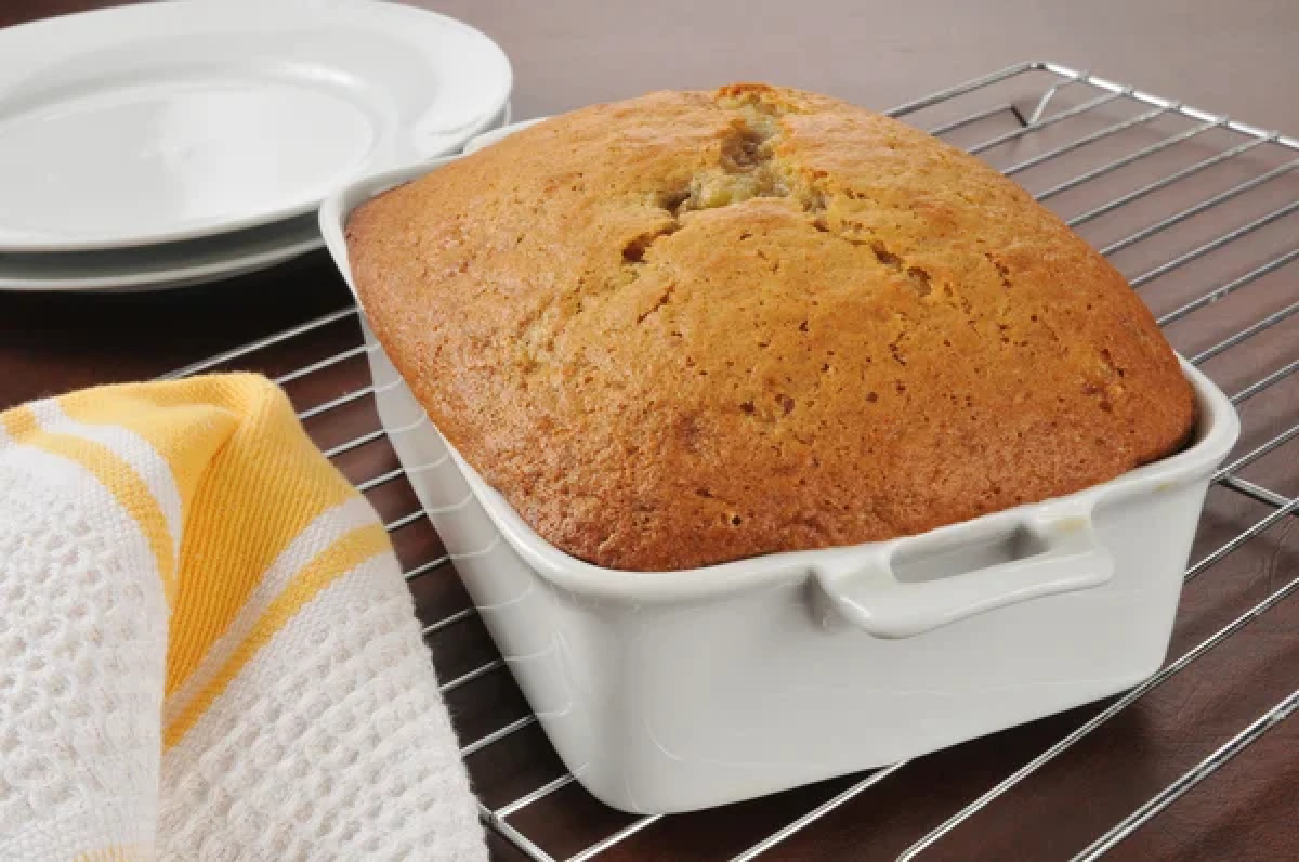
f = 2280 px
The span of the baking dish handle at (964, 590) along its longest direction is 5.6 cm.
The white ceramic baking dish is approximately 14.7 cm in width.
